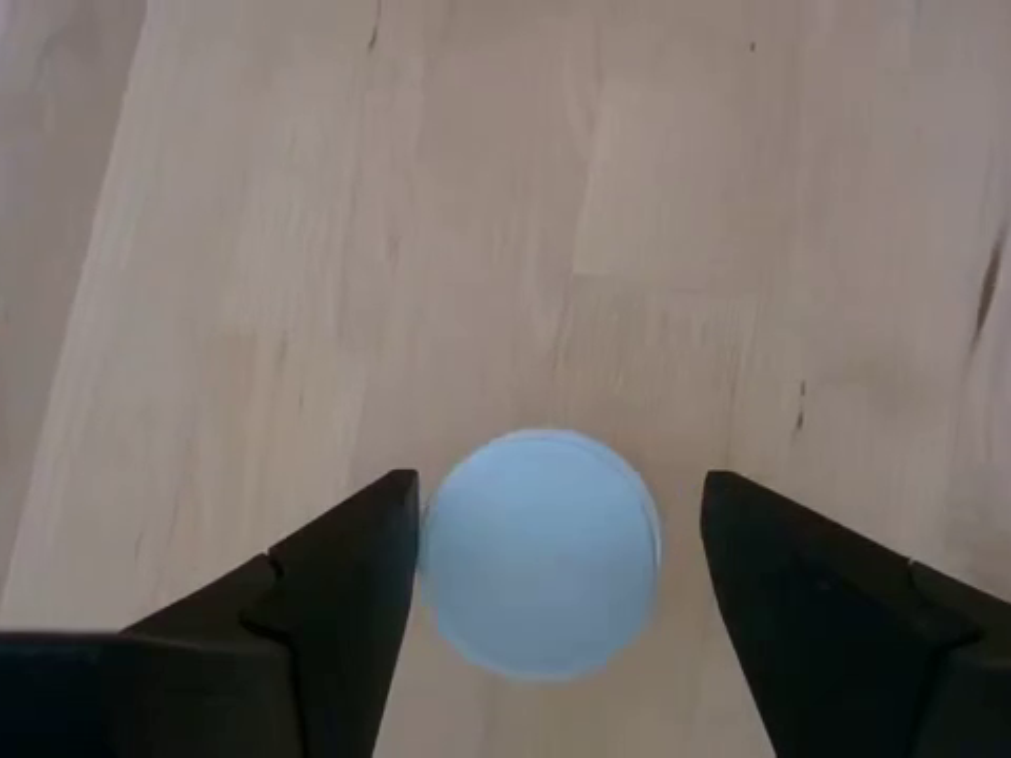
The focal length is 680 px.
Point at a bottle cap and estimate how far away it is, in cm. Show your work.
Position in the image: (540, 552)
Edge pixels: (540, 430), (540, 679)
Size in the image = 679 − 430 = 249 px
True size ≈ 3.8 cm
Depth = focal length × true size / size in the image = 680 × 3.8 / 249 = 10.4 cm
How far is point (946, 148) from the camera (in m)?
0.164
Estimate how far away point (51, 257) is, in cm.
19.6
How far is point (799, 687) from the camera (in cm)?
7.7
